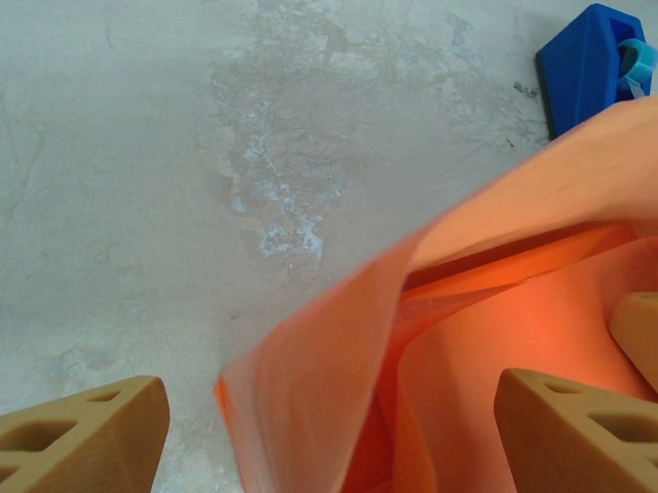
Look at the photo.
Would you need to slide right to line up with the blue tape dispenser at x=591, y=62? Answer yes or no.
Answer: Yes.
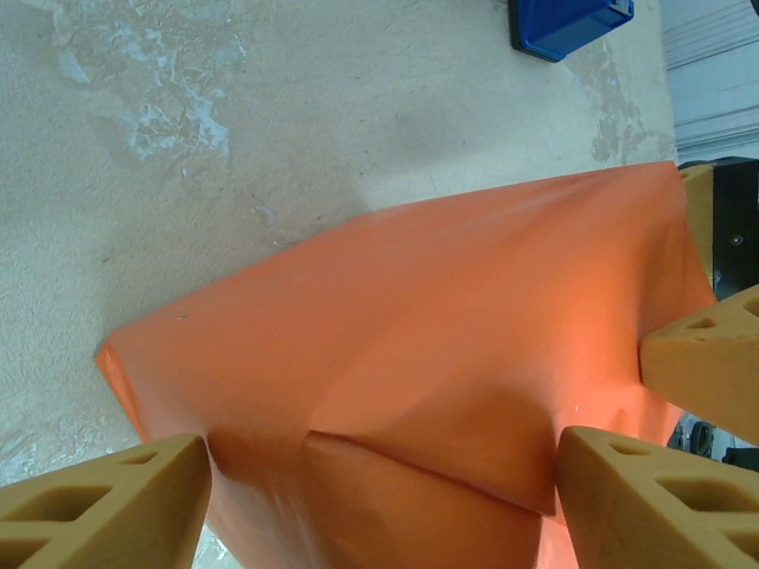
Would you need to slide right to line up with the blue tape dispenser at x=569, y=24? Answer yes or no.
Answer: Yes.
